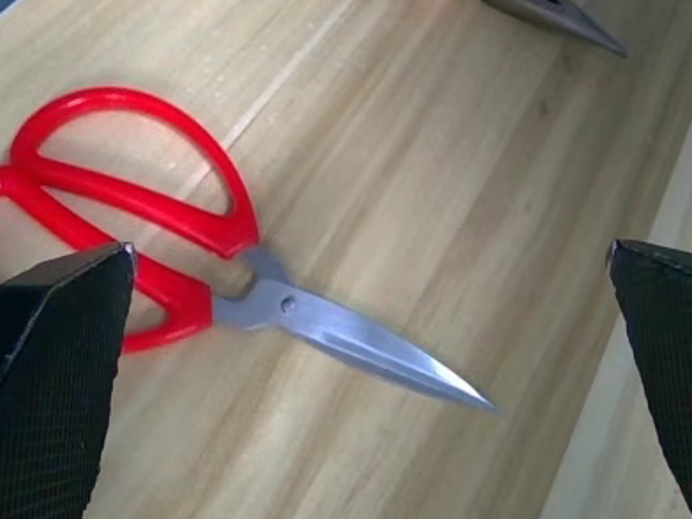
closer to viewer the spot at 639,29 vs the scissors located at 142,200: scissors located at 142,200
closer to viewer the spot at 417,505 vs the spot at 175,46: spot at 417,505
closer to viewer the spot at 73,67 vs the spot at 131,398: spot at 131,398
